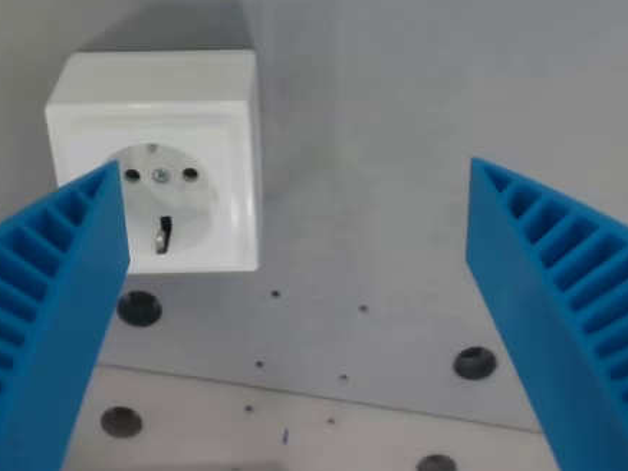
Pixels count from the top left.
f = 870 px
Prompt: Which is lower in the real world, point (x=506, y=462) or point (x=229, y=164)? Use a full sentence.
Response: Of point (x=506, y=462) and point (x=229, y=164), point (x=506, y=462) is lower.

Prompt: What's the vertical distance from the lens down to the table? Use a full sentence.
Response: The lens's height over the table is 28.8 cm.

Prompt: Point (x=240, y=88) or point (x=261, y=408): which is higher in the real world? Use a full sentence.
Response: Of point (x=240, y=88) and point (x=261, y=408), point (x=240, y=88) is higher.

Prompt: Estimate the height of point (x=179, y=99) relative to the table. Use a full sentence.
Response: Relative to the table, the height of point (x=179, y=99) is 4.2 cm.

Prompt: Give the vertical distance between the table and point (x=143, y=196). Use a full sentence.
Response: Relative to the table, the height of point (x=143, y=196) is 3.2 cm.

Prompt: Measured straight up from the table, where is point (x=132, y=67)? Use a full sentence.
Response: Relative to the table, the height of point (x=132, y=67) is 1.6 cm.

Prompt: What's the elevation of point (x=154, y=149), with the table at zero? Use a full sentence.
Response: Point (x=154, y=149) is 4.1 cm above the table.

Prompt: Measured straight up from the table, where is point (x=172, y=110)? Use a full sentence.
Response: Measured up from the table, point (x=172, y=110) is at 4.7 cm.

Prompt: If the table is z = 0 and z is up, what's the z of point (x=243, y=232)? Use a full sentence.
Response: Point (x=243, y=232) is 4.6 cm above the table.

